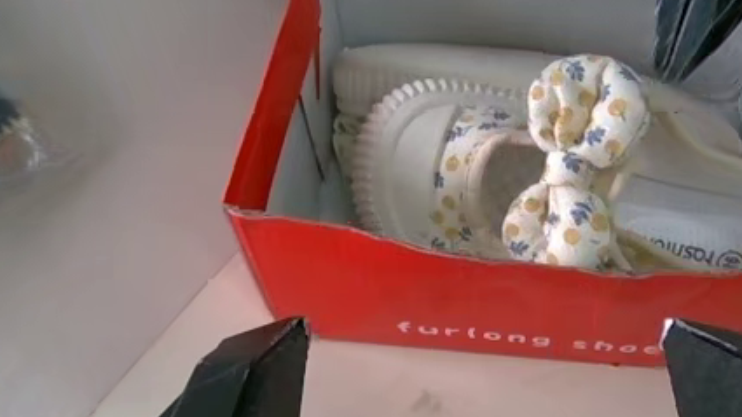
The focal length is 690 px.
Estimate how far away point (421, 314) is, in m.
0.226
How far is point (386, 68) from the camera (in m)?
0.280
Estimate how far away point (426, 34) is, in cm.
29.1
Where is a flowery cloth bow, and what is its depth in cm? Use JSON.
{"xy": [589, 110], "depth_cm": 19.4}
